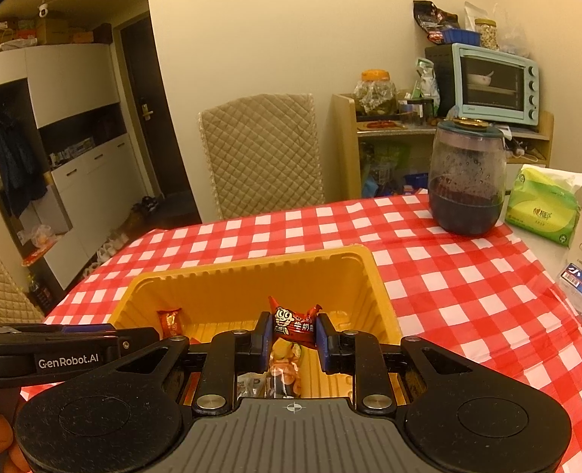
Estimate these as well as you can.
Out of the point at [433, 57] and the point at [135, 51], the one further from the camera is the point at [135, 51].
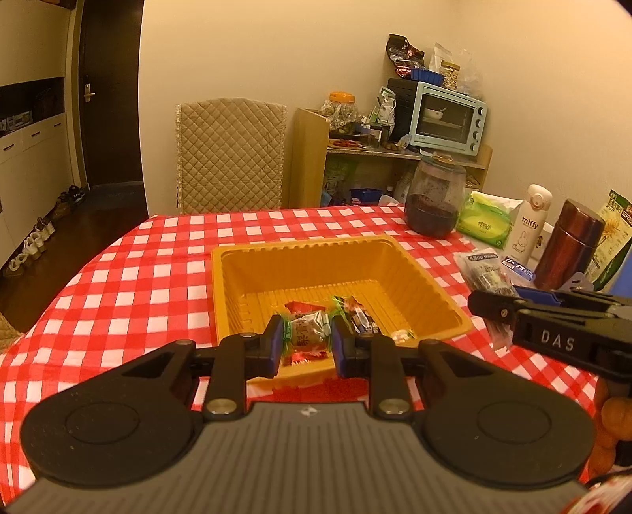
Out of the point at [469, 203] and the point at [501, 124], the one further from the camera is the point at [501, 124].
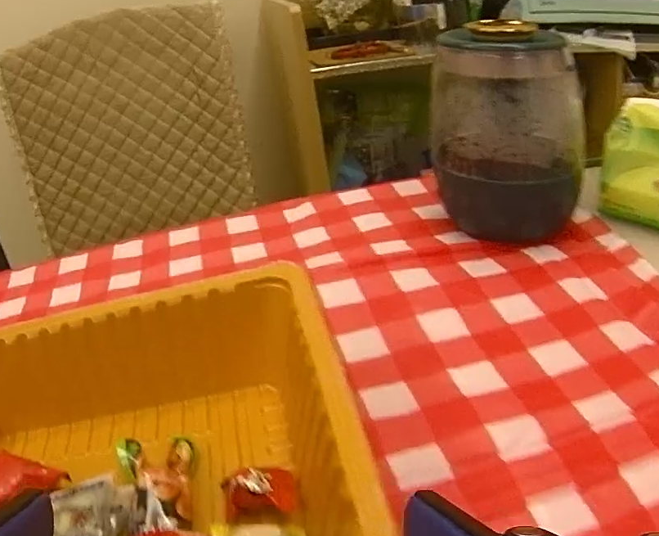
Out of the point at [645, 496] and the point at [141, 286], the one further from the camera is the point at [141, 286].
